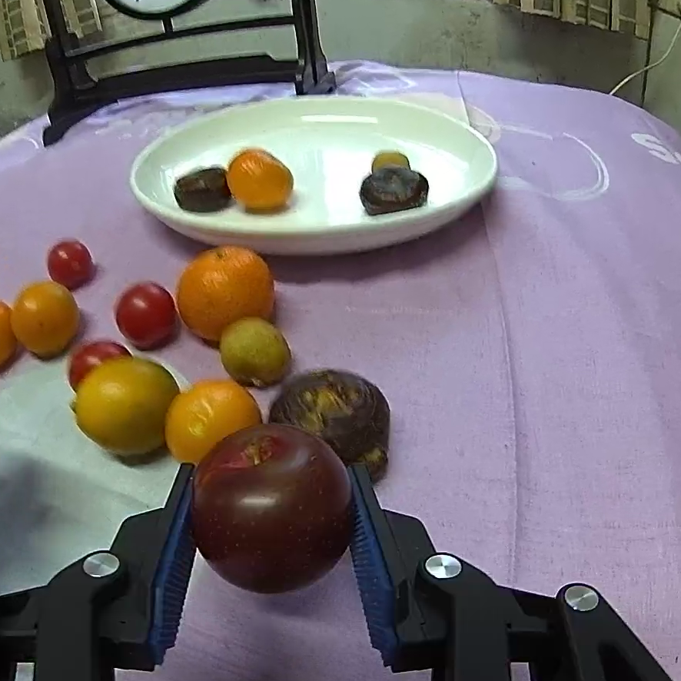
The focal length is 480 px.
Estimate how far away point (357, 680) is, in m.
0.115
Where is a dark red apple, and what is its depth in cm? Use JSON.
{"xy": [273, 493], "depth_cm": 9.2}
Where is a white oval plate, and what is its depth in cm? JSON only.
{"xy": [329, 140], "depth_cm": 37.4}
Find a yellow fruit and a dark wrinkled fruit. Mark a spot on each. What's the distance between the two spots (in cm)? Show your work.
Yellow fruit: pixel (124, 400), depth ~ 16.5 cm
Dark wrinkled fruit: pixel (341, 407), depth ~ 15.9 cm
Difference across the image ~ 7.7 cm
Depth difference = 16.5 - 15.9 = 0.6 cm
Straight-line distance = sqrt(difference across the image**2 + depth difference**2) = sqrt(7.7**2 + 0.6**2) = 7.7 cm
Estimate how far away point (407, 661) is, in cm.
6.5
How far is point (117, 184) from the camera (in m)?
0.374
